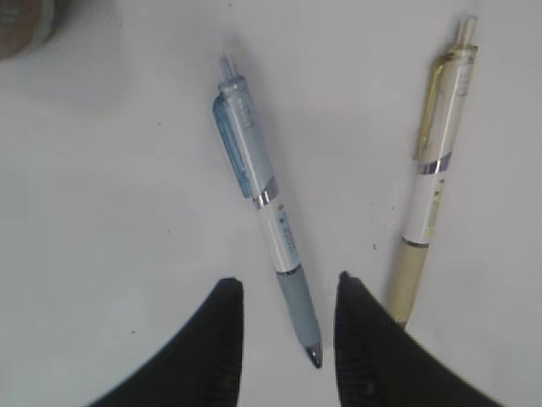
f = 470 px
The camera sees the yellowish pen seen at (434, 179) at a depth of 197 mm.
From where the picture was taken, the blue pen seen at (263, 205) is about 197 mm away.
The spot at (353, 236) has a depth from the camera of 211 mm.
